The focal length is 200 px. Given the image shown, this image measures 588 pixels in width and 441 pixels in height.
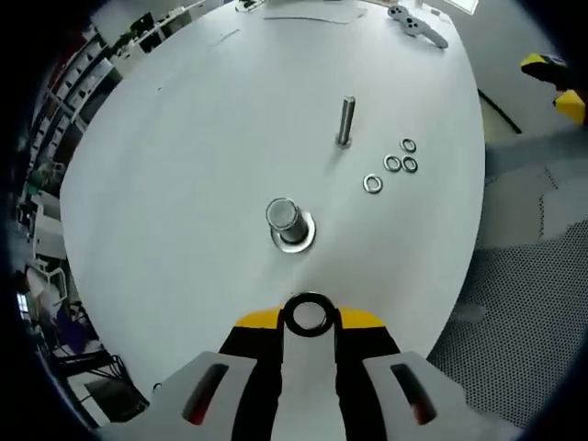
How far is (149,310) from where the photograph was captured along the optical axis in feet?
0.527

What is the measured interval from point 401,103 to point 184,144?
285 millimetres

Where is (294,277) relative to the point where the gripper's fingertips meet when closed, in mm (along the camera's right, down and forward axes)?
(-7, -5, 37)

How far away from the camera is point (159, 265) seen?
170 mm

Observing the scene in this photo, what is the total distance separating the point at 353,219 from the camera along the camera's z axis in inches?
6.62

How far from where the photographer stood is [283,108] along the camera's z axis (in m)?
0.197

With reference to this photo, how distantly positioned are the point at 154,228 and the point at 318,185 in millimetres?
195

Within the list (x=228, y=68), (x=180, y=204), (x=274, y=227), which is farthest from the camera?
(x=228, y=68)

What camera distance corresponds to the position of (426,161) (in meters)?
0.175

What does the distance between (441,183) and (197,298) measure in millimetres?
279

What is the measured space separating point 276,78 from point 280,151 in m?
0.131

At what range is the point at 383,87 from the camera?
19.9 centimetres

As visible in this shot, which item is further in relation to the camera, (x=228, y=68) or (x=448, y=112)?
(x=228, y=68)

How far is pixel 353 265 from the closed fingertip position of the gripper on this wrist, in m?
0.058

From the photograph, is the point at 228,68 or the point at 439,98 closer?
the point at 439,98

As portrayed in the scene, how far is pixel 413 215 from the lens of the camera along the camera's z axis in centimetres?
16.5

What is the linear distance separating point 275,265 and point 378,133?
0.171 metres

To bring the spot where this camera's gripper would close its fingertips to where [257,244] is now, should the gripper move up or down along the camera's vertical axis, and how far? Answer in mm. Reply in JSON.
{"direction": "up", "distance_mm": 32}

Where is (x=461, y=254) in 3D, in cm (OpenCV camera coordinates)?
(16.2, 3.2, 15.4)

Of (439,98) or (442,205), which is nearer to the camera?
(442,205)

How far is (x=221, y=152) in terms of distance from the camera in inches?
7.51

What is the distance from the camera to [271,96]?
0.204 m

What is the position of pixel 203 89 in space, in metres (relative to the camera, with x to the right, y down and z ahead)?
(-0.162, -0.213, 0.221)

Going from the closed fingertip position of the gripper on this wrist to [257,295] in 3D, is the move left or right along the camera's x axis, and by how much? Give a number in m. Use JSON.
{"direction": "left", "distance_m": 0.040}

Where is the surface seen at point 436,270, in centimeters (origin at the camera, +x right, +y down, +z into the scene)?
(12.6, 4.5, 15.4)

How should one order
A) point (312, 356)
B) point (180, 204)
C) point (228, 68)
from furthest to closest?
point (228, 68) > point (180, 204) > point (312, 356)

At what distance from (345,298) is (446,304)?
10.9 cm
